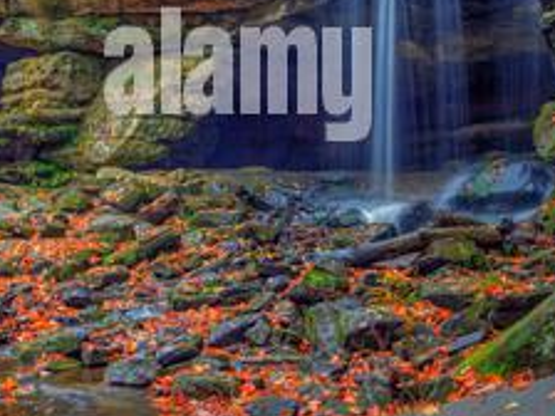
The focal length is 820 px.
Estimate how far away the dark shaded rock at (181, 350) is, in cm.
660.5
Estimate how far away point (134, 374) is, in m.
6.23
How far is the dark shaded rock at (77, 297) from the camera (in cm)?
875.0
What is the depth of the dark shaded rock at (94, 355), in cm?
680.1
